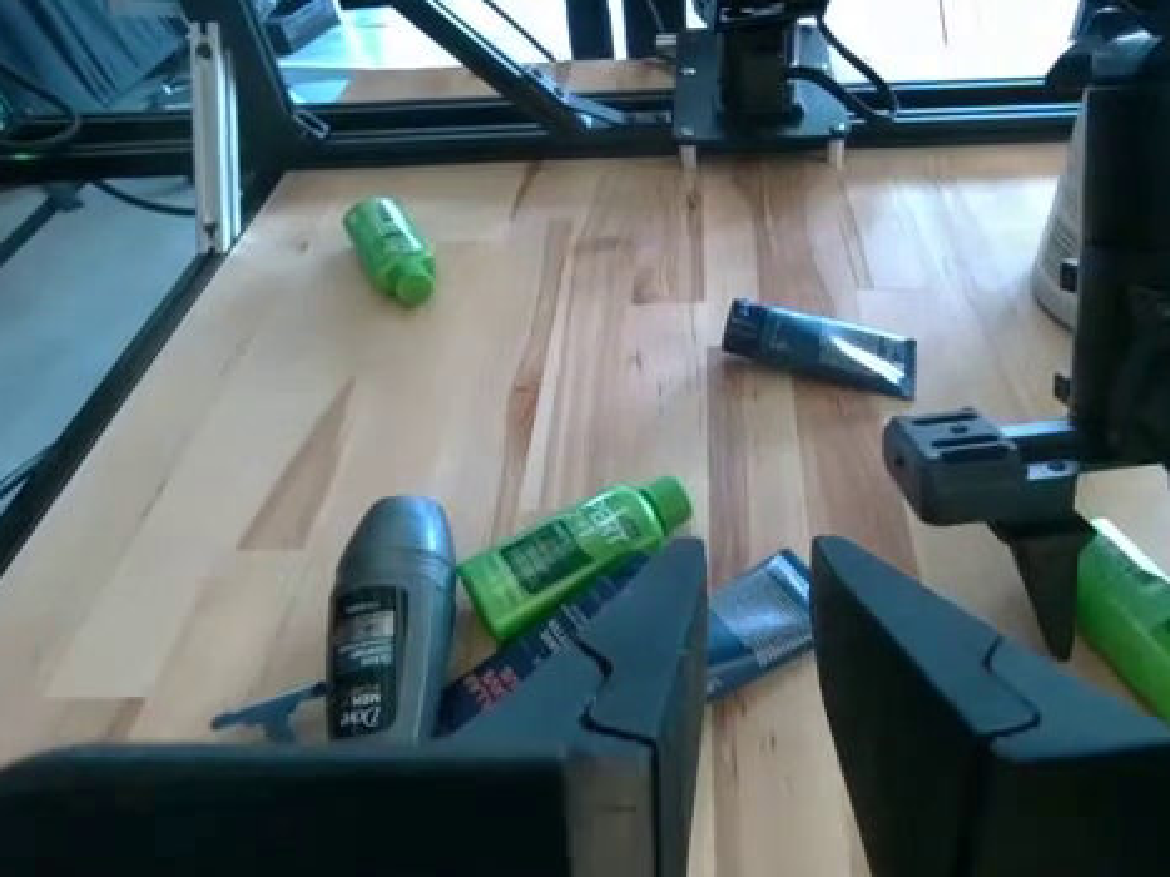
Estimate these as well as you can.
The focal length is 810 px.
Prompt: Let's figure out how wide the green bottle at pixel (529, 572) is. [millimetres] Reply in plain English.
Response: The true width of the green bottle at pixel (529, 572) is 30 mm.

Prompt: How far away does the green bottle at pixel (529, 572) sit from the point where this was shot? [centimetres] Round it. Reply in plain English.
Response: From where the picture was taken, the green bottle at pixel (529, 572) is about 32 cm away.

